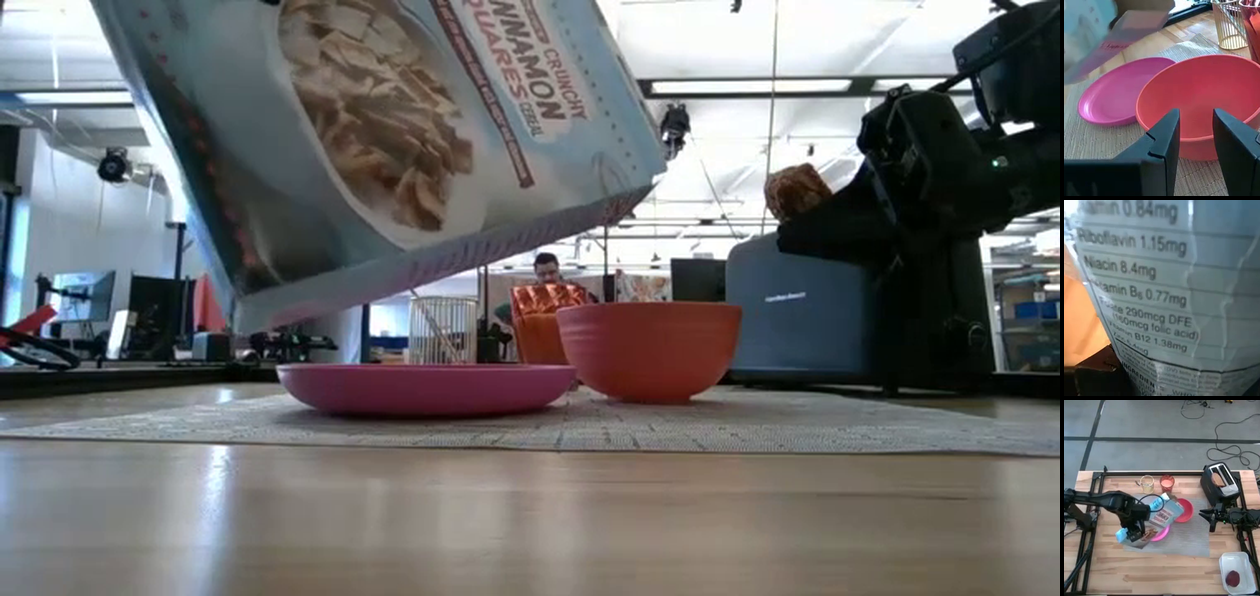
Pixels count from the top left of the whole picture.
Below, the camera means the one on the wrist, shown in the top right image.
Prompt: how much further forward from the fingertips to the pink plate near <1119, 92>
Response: 0.276 m

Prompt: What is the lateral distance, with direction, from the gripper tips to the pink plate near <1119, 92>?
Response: left: 0.140 m

